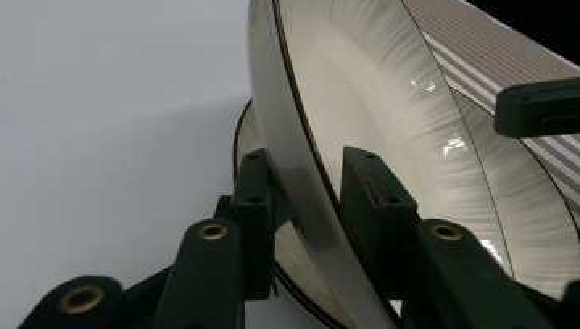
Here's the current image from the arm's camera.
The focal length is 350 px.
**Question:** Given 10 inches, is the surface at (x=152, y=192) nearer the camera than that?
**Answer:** yes

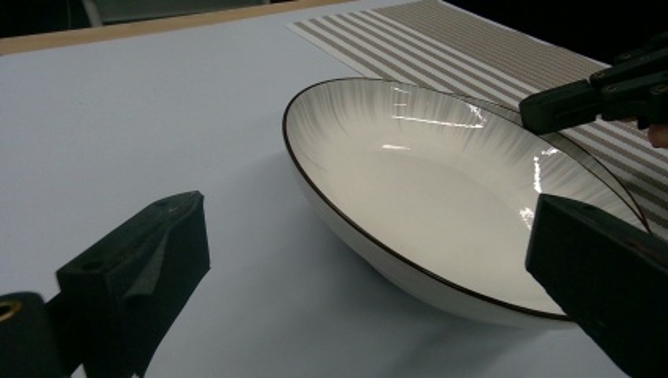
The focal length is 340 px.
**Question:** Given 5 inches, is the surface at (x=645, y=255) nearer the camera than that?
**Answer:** yes

